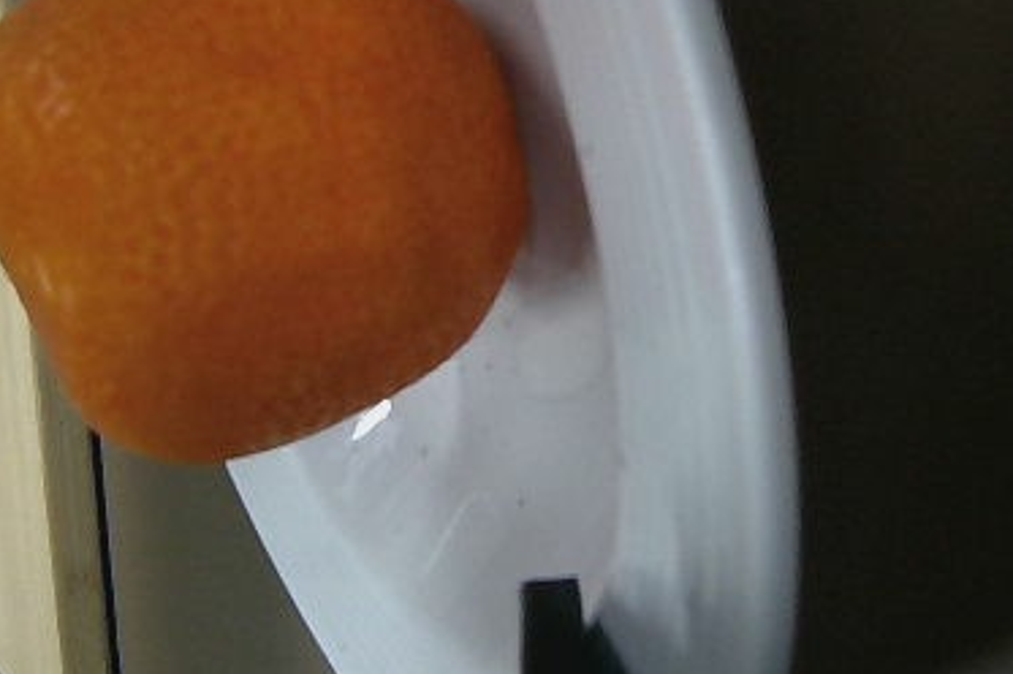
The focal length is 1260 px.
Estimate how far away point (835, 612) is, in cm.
17.0
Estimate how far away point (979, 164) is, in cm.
14.6
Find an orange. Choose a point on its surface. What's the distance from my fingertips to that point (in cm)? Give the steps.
Where the fingertips would meet: at (614, 659), depth ≈ 16.0 cm
Orange: at (243, 191), depth ≈ 15.2 cm
Ahead = object depth − fingertip depth = 15.2 − 16.0 = -0.8 cm
Right of the fingertips ≈ -4.5 cm
Down from the fingertips ≈ -5.9 cm
Total distance = √(ahead² + right² + down²) = √((-0.8)² + (-4.5)² + (-5.9)²) = 7.5 cm
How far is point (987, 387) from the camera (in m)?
0.148
